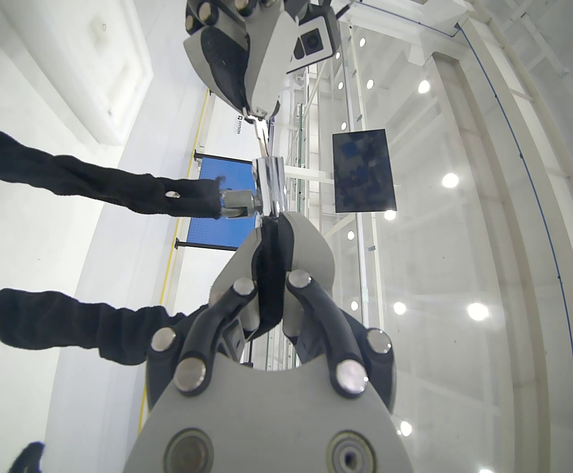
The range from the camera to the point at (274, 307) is 0.10 m.
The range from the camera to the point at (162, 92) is 1.93 m.
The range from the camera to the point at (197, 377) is 0.06 m.
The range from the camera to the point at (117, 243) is 1.52 m.
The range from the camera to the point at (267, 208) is 0.12 m.
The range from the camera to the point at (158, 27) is 1.66 m.
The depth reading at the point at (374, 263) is 3.76 m.
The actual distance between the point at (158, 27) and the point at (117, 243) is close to 1.82 m.
